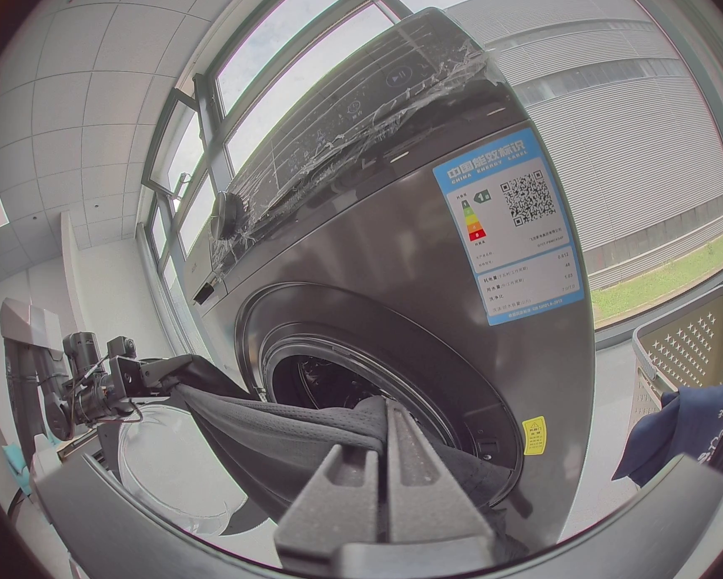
- If I drew a straight line from the surface at (276, 96) to the surface at (250, 253), how long would it be? A rough figure will do.
- about 143 cm
- What distance is the surface at (360, 117) from the camera at? A rough figure will do.
- about 12 cm
- How far off is the surface at (390, 175) from whoever took this picture? A rough figure will do.
- about 13 cm
